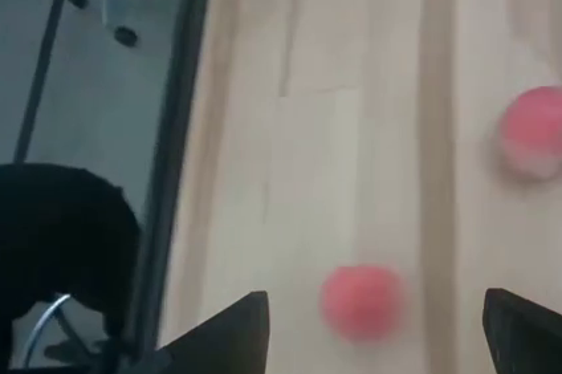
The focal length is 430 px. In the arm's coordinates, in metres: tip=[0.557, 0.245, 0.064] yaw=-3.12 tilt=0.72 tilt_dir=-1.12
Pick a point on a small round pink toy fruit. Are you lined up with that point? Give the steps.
Small round pink toy fruit: at (363, 288)
Spot straight below the gripper: (420, 324)
Offset right in the picture: about -0.018 m
Offset up in the picture: about 0.011 m
Picture right, in the arm's axes = (cos(yaw), sin(yaw)) = (cos(-3.12), sin(-3.12)) = (-1.000, -0.022)
Picture up, in the arm's axes = (-sin(yaw), cos(yaw)) = (0.022, -1.000)
Move = offset right * picture right + offset up * picture up = -0.018 * (-1.000, -0.022) + 0.011 * (0.022, -1.000) = (0.018, -0.011) m
Goal = tip + move = (0.557, 0.245) + (0.018, -0.011) = (0.575, 0.234) m
Length of the move = sqrt(0.018^2 + (-0.011)^2) = 0.021 m
Lined up (within 0.02 m)? 0.021 >= 0.02, so no
